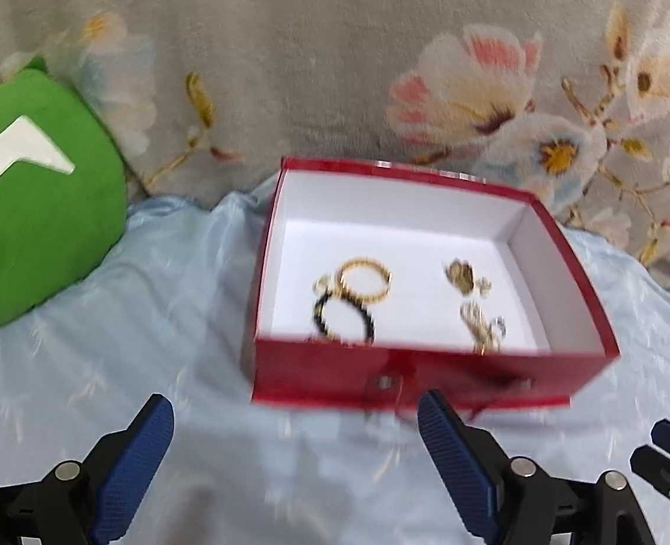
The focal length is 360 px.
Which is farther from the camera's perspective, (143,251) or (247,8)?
(143,251)

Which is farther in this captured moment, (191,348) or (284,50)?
(284,50)

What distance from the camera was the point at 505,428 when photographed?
28.6 centimetres

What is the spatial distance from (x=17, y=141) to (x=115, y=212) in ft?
0.520

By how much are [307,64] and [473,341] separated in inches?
13.48

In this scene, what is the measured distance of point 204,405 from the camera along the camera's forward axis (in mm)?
263

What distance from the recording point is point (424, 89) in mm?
374

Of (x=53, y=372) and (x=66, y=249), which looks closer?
(x=53, y=372)

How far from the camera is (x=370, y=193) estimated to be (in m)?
0.428

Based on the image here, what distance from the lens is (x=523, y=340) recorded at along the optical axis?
365 mm

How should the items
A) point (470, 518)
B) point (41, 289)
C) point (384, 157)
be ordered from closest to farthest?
point (470, 518) → point (41, 289) → point (384, 157)

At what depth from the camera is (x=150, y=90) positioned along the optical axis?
33.8cm

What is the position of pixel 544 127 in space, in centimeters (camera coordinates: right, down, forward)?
(28.6, -19.6, 40.0)

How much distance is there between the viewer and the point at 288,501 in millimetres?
215

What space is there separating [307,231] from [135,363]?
0.253 m

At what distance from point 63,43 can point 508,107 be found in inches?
21.40

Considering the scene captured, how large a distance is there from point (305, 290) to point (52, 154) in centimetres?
32.7

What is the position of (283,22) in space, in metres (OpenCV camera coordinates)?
(-0.044, -0.259, 0.306)

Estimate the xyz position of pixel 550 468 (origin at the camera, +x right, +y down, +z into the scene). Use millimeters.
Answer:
(207, 174, 256)

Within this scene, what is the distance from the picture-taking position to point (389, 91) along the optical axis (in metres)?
0.378

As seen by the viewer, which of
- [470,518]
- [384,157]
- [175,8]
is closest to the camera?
[470,518]

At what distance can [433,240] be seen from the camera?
46.0 centimetres

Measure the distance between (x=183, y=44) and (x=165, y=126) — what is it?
4.35 inches
